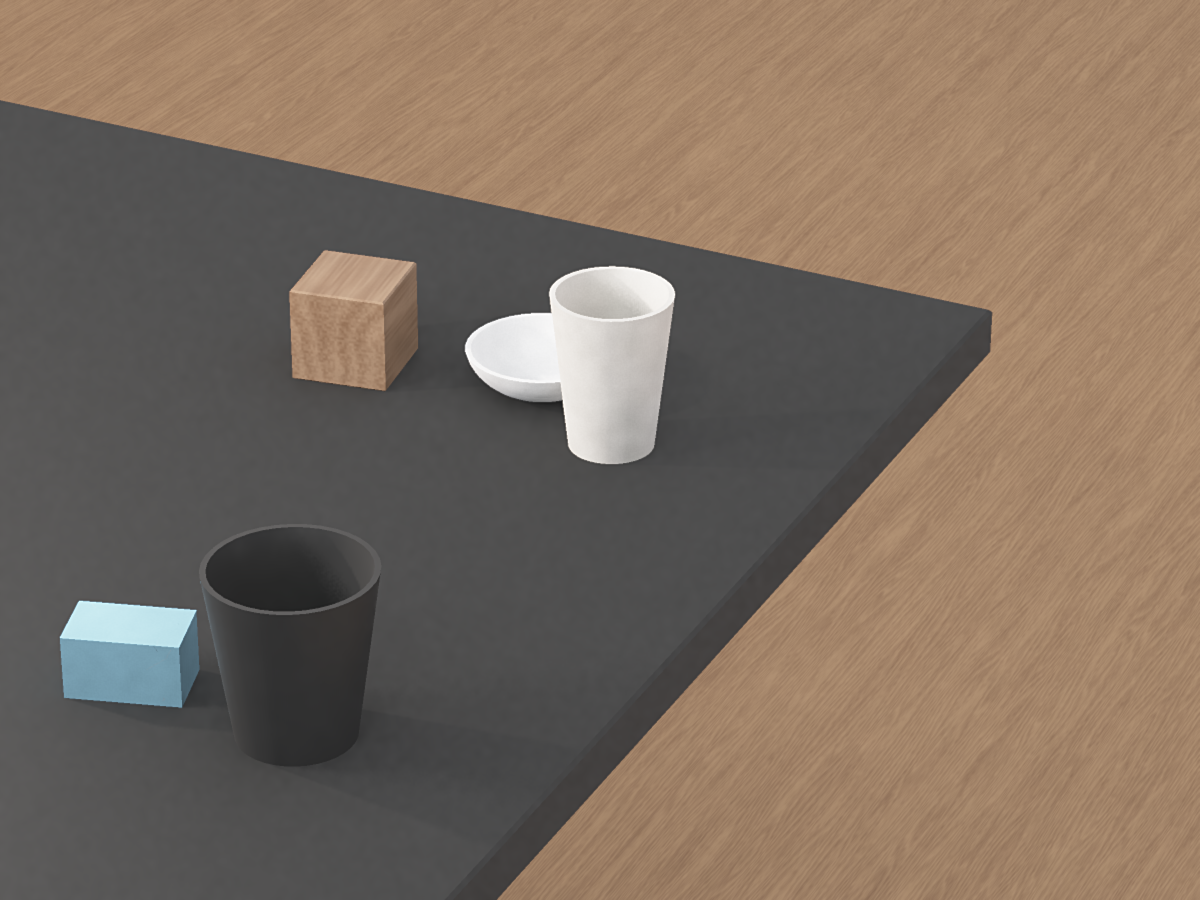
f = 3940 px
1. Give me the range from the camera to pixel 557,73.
Approximately 4.53 meters.
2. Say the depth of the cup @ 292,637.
Approximately 1.81 meters.
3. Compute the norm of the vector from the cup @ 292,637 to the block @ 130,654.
Approximately 0.12 meters.
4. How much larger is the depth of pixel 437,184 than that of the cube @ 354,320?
Approximately 2.08 meters.
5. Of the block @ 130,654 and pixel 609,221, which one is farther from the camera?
Pixel 609,221.
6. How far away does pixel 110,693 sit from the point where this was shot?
Approximately 1.90 meters.
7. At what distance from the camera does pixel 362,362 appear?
Approximately 2.19 meters.
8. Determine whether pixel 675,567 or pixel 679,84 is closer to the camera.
Pixel 675,567.
